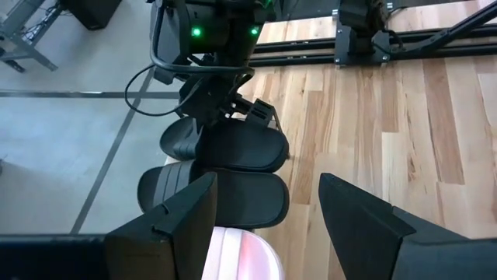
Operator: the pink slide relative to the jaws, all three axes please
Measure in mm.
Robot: left 20, then down 186, then forward 149
